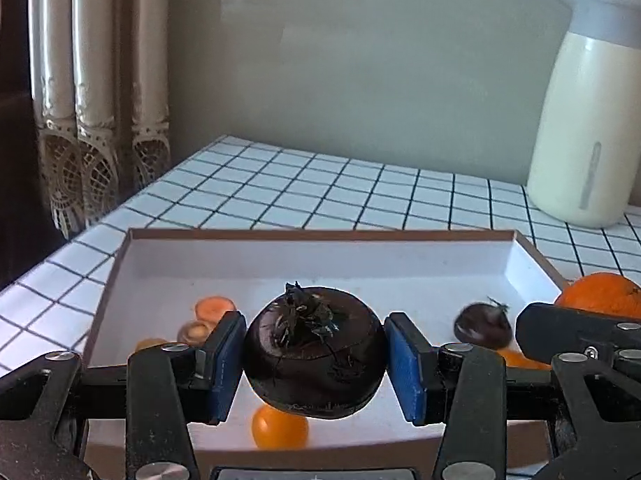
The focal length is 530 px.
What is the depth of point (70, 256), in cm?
42.9
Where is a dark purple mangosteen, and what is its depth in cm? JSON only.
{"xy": [314, 362], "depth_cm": 12.3}
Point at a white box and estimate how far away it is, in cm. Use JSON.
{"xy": [317, 267], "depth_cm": 42.6}
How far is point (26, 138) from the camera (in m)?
0.71
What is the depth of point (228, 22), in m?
0.71
